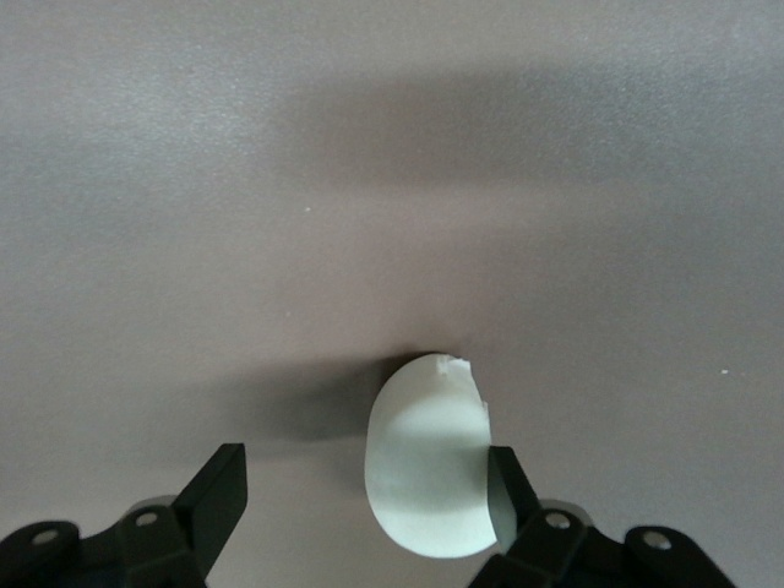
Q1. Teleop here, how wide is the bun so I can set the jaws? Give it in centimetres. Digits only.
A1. 3.8

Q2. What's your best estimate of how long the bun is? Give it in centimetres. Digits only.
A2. 6.4

